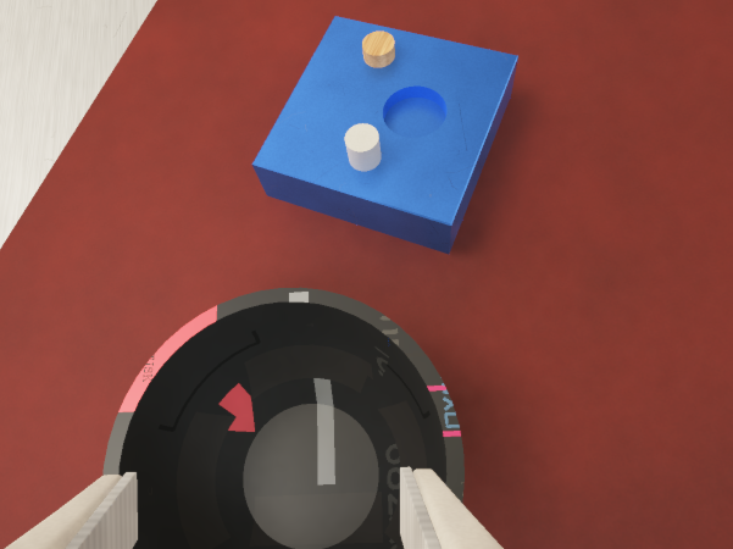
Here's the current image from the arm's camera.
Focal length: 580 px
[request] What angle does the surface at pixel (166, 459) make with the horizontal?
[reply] 71°
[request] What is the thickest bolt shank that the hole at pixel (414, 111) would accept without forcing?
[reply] 1 in
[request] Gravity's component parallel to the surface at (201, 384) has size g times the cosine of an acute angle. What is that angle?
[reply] 19°
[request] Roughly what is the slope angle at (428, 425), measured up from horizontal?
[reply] 76°
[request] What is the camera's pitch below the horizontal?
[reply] 66°
